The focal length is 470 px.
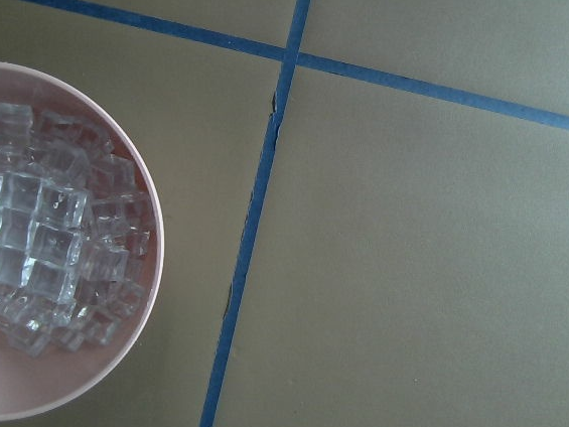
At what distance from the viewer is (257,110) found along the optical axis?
35.4 centimetres

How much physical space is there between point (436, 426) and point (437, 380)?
0.037 m

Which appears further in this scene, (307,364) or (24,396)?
(307,364)

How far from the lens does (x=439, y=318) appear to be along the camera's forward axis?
36.9 centimetres

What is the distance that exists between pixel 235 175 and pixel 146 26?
0.130m

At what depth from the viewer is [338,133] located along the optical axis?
14.08 inches

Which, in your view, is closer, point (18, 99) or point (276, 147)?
point (18, 99)

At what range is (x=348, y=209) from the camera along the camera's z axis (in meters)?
0.361

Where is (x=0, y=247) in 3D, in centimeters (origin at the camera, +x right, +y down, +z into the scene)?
(-18.2, 2.2, 29.6)

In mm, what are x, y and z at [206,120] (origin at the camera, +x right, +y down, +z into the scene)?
(-59, -71, 352)

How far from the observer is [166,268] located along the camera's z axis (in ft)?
1.170

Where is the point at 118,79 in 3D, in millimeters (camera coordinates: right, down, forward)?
(-125, -101, 348)

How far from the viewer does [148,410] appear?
0.362 meters

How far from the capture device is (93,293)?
1.000ft

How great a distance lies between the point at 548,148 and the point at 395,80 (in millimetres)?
132

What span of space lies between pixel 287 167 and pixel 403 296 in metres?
0.136

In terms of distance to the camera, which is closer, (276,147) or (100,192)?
(100,192)

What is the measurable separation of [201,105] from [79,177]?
4.17 inches

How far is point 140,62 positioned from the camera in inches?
13.70

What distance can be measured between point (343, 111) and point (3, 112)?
0.771ft

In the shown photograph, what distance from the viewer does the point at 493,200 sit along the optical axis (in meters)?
0.366
